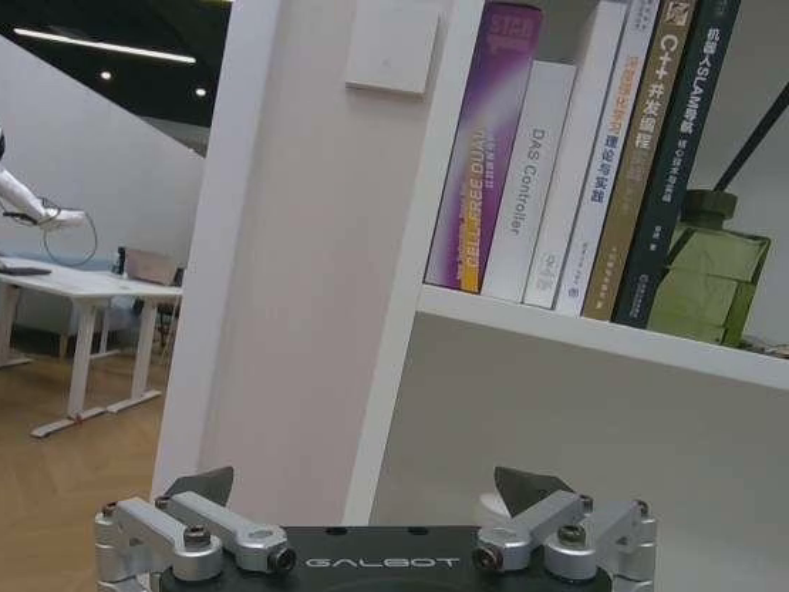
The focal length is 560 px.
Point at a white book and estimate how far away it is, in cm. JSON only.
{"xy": [522, 187], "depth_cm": 39.9}
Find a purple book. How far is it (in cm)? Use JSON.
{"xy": [484, 143], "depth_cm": 40.1}
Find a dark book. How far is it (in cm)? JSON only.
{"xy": [680, 143], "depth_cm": 37.6}
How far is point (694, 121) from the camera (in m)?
0.373
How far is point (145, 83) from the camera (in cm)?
584.2
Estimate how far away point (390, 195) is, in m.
0.600
